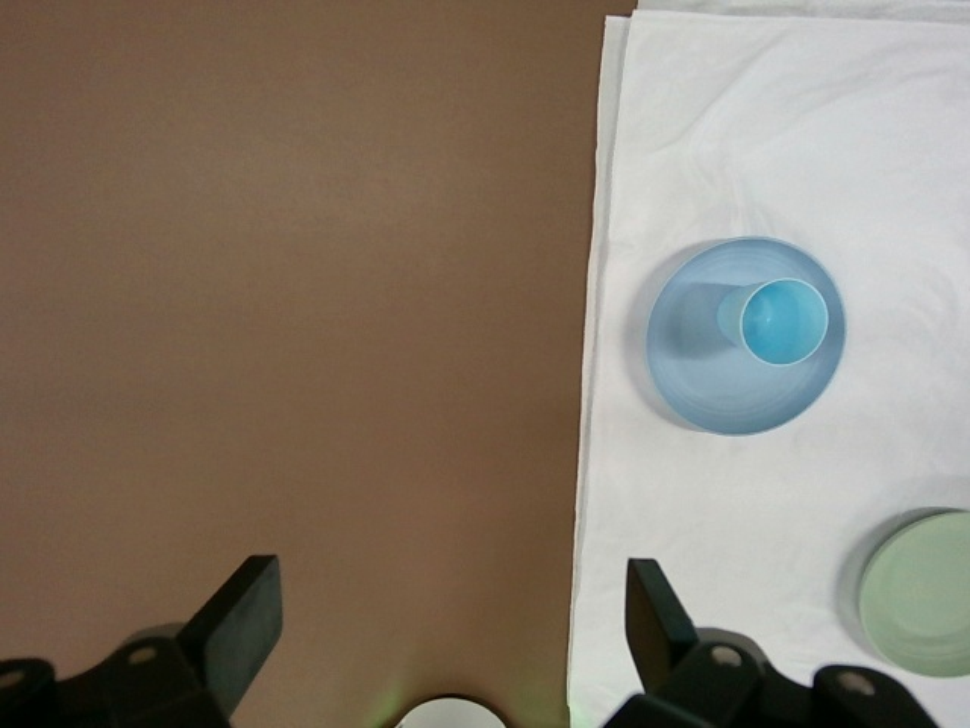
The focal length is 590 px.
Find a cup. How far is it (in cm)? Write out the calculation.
Location: (781, 322)
Edge pixels: (772, 279), (772, 363)
Size in the image = 363 − 279 = 84 px
True size ≈ 7.6 cm
Distance = focal length × true size / size in the image = 590 × 7.6 / 84 = 53.4 cm
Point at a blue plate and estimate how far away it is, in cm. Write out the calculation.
Location: (697, 381)
Edge pixels: (628, 335), (844, 335)
Size in the image = 844 − 628 = 216 px
True size ≈ 21.4 cm
Distance = focal length × true size / size in the image = 590 × 21.4 / 216 = 58.5 cm
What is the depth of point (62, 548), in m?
0.65
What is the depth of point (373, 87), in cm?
55.5
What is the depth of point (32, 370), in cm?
61.3
